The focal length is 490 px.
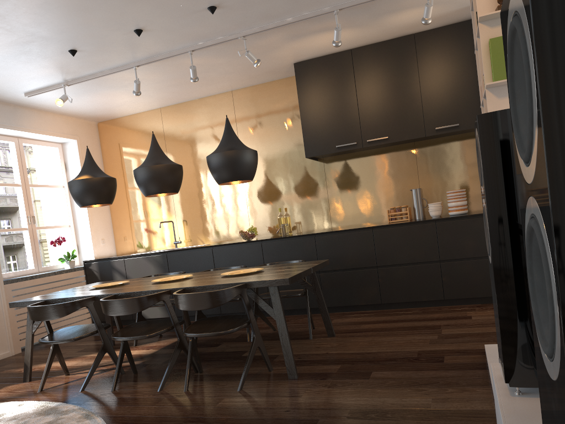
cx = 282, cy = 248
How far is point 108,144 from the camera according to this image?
6.90 meters

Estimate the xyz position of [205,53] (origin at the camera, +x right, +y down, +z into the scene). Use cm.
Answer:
(-76, -192, 480)

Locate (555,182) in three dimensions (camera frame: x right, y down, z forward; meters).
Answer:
(0.29, -0.07, 0.52)

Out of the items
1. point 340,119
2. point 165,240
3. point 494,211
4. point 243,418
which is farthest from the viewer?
point 165,240

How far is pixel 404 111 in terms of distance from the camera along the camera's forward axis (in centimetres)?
507

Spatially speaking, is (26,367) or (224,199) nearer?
(26,367)

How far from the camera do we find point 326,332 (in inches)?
169

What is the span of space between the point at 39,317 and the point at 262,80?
378 centimetres

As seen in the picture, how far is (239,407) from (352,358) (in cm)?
104

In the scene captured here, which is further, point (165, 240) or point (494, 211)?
point (165, 240)

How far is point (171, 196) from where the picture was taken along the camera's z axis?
6.64m

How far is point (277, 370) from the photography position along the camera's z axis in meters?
3.51

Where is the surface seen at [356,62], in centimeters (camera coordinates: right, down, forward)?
(79, -198, 518)

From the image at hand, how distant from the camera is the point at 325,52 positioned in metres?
5.22

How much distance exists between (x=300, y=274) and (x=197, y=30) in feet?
7.75

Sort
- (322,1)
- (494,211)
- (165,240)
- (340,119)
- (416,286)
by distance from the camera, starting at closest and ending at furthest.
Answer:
(494,211)
(322,1)
(416,286)
(340,119)
(165,240)

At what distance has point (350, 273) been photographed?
5189 millimetres

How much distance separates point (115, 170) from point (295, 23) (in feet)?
12.2

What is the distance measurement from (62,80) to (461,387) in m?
4.72

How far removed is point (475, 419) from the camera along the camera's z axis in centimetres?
233

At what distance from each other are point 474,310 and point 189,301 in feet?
9.15

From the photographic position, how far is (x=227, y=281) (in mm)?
3488

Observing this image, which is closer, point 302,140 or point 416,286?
point 416,286
